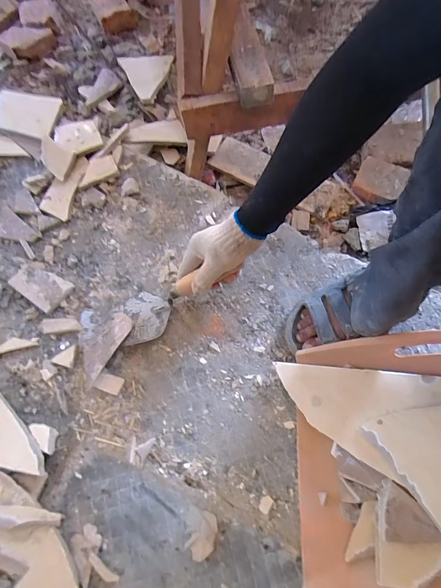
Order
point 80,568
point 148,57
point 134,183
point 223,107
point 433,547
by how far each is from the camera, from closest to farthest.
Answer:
1. point 433,547
2. point 80,568
3. point 223,107
4. point 134,183
5. point 148,57

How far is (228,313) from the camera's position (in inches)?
23.89

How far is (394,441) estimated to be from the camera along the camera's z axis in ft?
1.39

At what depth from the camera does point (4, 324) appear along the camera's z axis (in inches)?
25.38

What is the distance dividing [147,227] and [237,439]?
44.7 cm

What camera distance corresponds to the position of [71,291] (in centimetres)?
64.9

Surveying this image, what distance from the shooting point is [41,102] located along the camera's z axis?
796 millimetres

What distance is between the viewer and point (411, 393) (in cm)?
45.5

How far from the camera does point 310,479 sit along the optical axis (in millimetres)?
472

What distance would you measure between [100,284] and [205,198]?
27.2 cm

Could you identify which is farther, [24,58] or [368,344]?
[24,58]

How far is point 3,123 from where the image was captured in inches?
30.97

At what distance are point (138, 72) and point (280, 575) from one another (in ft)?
3.60

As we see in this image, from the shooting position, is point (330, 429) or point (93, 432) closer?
point (330, 429)

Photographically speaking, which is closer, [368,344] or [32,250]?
[368,344]

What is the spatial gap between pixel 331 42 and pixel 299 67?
14.8 cm

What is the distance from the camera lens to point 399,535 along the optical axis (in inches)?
15.30

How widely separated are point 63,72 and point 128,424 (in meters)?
0.92

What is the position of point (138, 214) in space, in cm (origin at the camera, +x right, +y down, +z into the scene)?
(-16.2, -15.3, 70.1)

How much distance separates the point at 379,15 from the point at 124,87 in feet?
2.41

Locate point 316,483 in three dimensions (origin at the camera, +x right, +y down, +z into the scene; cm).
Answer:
(15.5, 30.6, 46.8)

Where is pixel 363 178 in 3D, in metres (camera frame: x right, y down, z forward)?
(0.333, -0.258, 0.744)

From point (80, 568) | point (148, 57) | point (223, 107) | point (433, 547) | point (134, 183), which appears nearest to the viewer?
point (433, 547)
